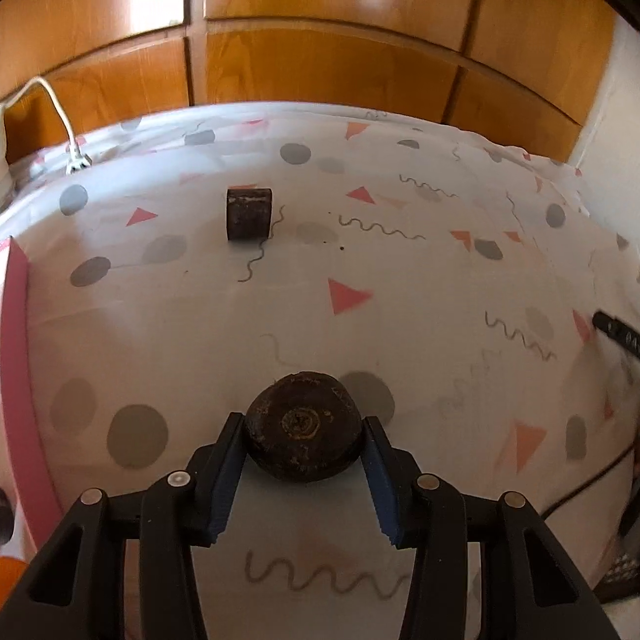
depth from camera for the dark brown fruit at pixel 303,430 Judging by eye, the dark brown fruit at pixel 303,430 is 102 mm from the camera.
Determine the physical width of the dark brown fruit at pixel 303,430. The dark brown fruit at pixel 303,430 measures 42 mm across.
